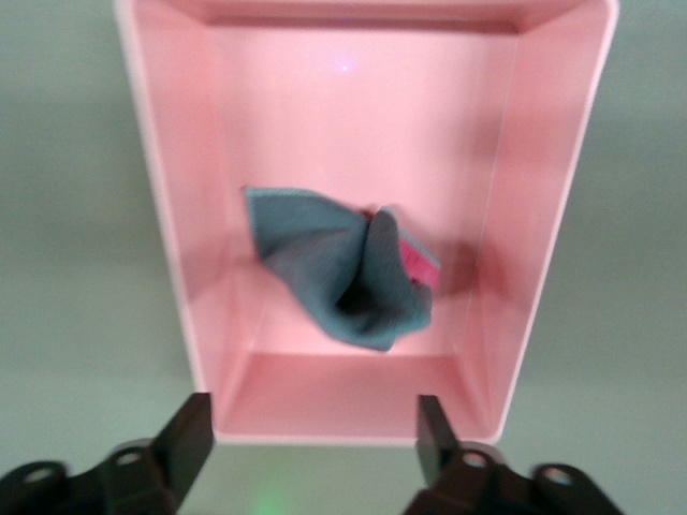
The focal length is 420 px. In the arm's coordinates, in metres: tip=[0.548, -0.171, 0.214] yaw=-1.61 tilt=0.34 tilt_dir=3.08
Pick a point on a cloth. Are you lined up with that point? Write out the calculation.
Cloth: at (341, 275)
Where the gripper would land: (332, 223)
Error right in the image ≈ 0.008 m
Error up in the image ≈ -0.026 m
Image right, in the arm's axes = (cos(yaw), sin(yaw)) = (cos(-1.61), sin(-1.61)) = (-0.039, -0.999)
Image up, in the arm's axes = (-sin(yaw), cos(yaw)) = (0.999, -0.039)
Move = error right × image right + error up × image up = 0.008 × (-0.039, -0.999) + (-0.026) × (0.999, -0.039) = (-0.026, -0.007) m
New position = tip + move = (0.548, -0.171) + (-0.026, -0.007) = (0.522, -0.178) m
Distance to move = √((-0.026)² + (-0.007)²) = 0.027 m
Lined up (within 0.02 m)? 0.027 ≥ 0.02, so no
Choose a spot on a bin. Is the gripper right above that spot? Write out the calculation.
Bin: at (167, 215)
Where the gripper would land: (332, 223)
Error right in the image ≈ -0.098 m
Error up in the image ≈ 0.039 m
Image right, in the arm's axes = (cos(yaw), sin(yaw)) = (cos(-1.61), sin(-1.61)) = (-0.039, -0.999)
Image up, in the arm's axes = (-sin(yaw), cos(yaw)) = (0.999, -0.039)
Move = error right × image right + error up × image up = -0.098 × (-0.039, -0.999) + 0.039 × (0.999, -0.039) = (0.043, 0.096) m
New position = tip + move = (0.548, -0.171) + (0.043, 0.096) = (0.591, -0.075) m
Distance to move = √(0.043² + 0.096²) = 0.105 m
Lined up (within 0.02 m)? 0.105 ≥ 0.02, so no
